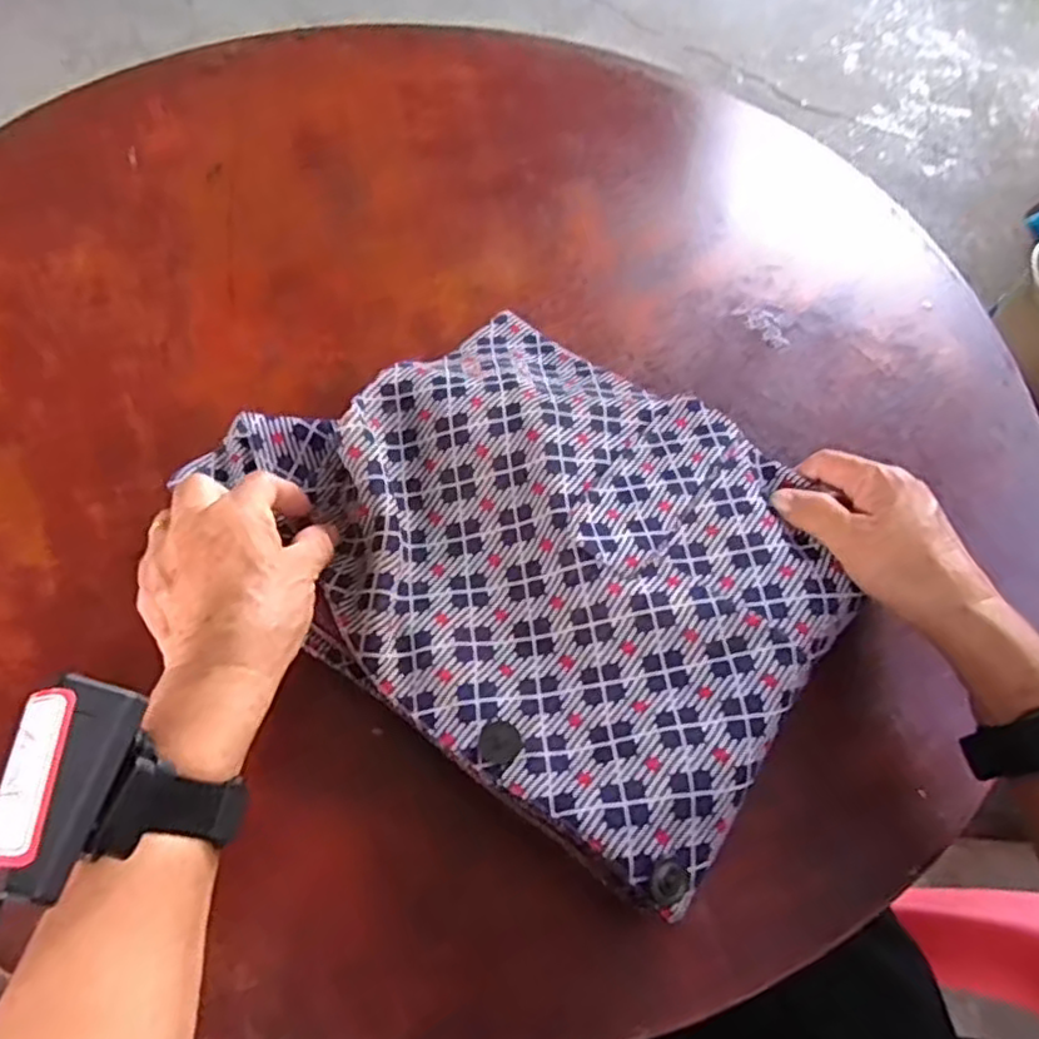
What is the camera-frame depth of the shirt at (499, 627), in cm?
41.8
